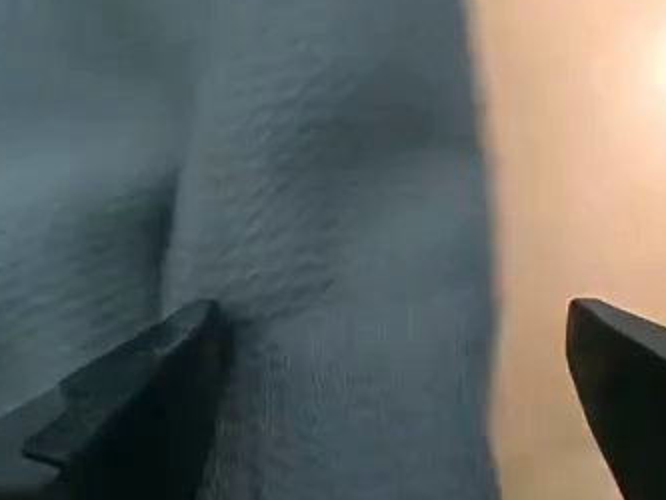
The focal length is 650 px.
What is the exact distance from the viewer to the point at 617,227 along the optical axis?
0.566 ft

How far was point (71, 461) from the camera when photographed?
0.061 m

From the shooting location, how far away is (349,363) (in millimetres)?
112

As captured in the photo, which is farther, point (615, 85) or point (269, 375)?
point (615, 85)

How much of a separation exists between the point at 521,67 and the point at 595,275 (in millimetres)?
63

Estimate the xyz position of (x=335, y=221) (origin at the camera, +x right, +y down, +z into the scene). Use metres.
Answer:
(0.000, -0.006, 0.121)

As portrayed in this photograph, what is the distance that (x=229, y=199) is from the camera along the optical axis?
0.118 meters

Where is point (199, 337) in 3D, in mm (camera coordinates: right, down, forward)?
(-20, 13, 96)

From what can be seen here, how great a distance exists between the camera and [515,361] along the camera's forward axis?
155mm

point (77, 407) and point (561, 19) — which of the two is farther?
point (561, 19)

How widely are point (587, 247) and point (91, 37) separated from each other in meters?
0.133

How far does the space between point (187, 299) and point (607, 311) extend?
2.73 inches

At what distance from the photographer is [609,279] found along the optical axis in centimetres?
16.7

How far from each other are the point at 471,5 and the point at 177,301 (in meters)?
0.129

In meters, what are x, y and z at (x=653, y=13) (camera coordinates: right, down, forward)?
(0.102, -0.075, 0.202)

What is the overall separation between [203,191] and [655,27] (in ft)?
0.527

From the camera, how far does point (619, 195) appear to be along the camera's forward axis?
6.94 inches

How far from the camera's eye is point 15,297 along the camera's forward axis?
4.37 inches

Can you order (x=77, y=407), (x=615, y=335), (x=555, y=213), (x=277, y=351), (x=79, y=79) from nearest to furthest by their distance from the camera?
1. (x=77, y=407)
2. (x=615, y=335)
3. (x=277, y=351)
4. (x=79, y=79)
5. (x=555, y=213)

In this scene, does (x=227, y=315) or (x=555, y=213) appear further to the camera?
(x=555, y=213)

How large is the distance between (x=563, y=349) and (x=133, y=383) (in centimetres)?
11.4

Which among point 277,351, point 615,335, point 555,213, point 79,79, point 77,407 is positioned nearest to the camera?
point 77,407

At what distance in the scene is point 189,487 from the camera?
0.312 feet
